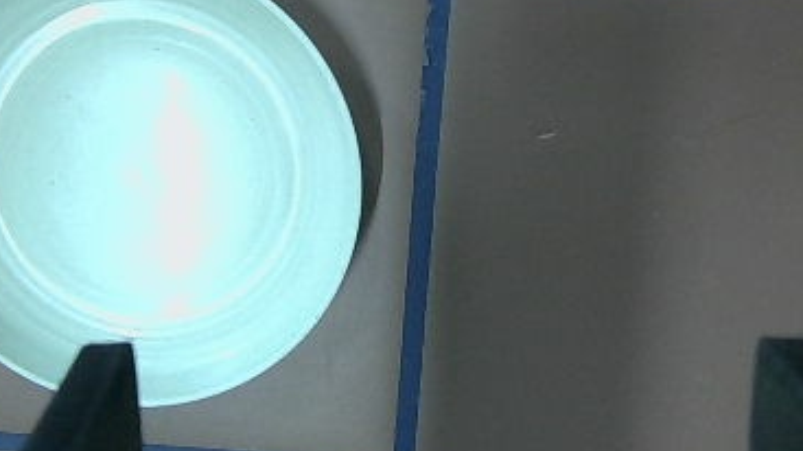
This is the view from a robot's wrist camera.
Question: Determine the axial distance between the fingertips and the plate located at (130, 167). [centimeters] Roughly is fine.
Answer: 28 centimeters

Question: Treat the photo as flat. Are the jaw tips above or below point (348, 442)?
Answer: Above

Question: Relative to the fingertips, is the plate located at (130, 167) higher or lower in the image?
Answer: Higher

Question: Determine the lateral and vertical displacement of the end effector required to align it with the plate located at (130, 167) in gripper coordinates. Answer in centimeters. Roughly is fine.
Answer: Left by 12 centimeters, then down by 4 centimeters

